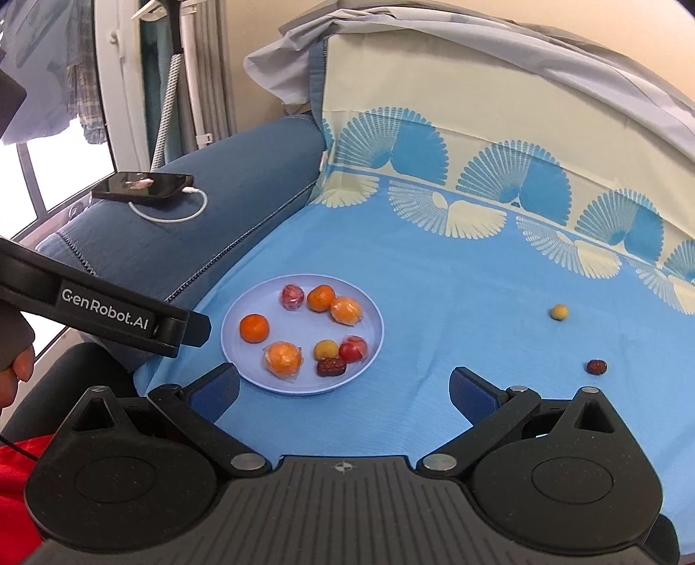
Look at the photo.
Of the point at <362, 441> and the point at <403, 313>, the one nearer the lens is the point at <362, 441>.
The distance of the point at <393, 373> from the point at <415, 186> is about 487 mm.
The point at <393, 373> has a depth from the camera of 364 mm.
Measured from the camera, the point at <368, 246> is 568 mm away.
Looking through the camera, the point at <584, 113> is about 476 mm away.
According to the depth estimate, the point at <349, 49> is 604 mm from the camera.
